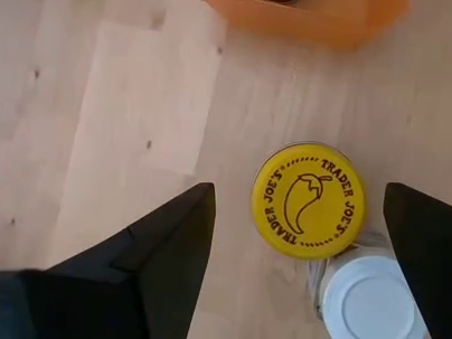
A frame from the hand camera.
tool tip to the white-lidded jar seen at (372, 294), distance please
Approximately 6.6 cm

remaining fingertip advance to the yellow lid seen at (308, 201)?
Approximately 3.5 cm

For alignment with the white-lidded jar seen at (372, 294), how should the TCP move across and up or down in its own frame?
3.3 cm to the right, 5.4 cm down

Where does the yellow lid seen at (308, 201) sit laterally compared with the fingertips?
0.8 cm to the right

